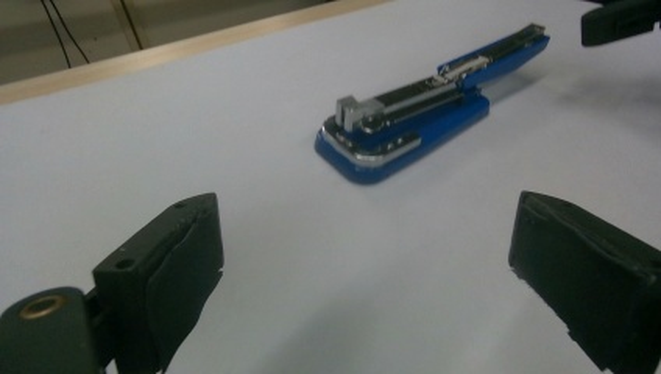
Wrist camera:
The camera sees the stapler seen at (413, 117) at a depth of 22.4 centimeters.
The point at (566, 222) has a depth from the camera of 7.5 centimeters.
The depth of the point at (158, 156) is 22.2 centimeters.
